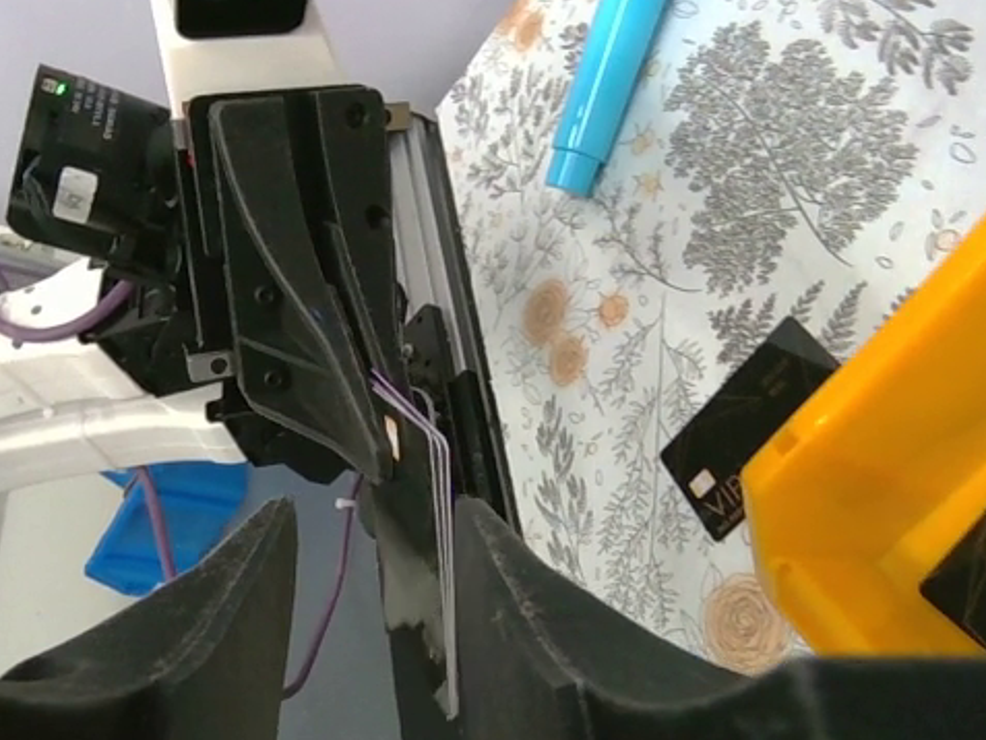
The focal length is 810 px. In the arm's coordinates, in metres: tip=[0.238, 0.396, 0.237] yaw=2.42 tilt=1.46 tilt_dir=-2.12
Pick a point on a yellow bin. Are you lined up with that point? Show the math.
Yellow bin: at (883, 470)
Spot straight below the gripper: (973, 649)
Error right in the image ~ 0.009 m (measured in the arm's xy plane; from this camera angle, the point appears left of the landing spot)
Error up in the image ~ 0.048 m
Image right, in the arm's axes = (cos(yaw), sin(yaw)) = (cos(2.42), sin(2.42)) = (-0.751, 0.661)
Image up, in the arm's axes = (-sin(yaw), cos(yaw)) = (-0.661, -0.751)
Move = error right * image right + error up * image up = 0.009 * (-0.751, 0.661) + 0.048 * (-0.661, -0.751) = (-0.038, -0.030) m
Goal = tip + move = (0.238, 0.396) + (-0.038, -0.030) = (0.200, 0.366) m
Length of the move = sqrt((-0.038)**2 + (-0.030)**2) = 0.048 m
Lined up (within 0.02 m)? 0.048 >= 0.02, so no
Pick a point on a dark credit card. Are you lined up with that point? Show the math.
Dark credit card: at (786, 368)
Spot straight below the gripper: (973, 649)
Error right in the image ~ -0.032 m
Error up in the image ~ 0.118 m
Image right, in the arm's axes = (cos(yaw), sin(yaw)) = (cos(2.42), sin(2.42)) = (-0.751, 0.661)
Image up, in the arm's axes = (-sin(yaw), cos(yaw)) = (-0.661, -0.751)
Move = error right * image right + error up * image up = -0.032 * (-0.751, 0.661) + 0.118 * (-0.661, -0.751) = (-0.054, -0.110) m
Goal = tip + move = (0.238, 0.396) + (-0.054, -0.110) = (0.184, 0.286) m
Length of the move = sqrt((-0.054)**2 + (-0.110)**2) = 0.123 m
Lined up (within 0.02 m)? 0.123 >= 0.02, so no
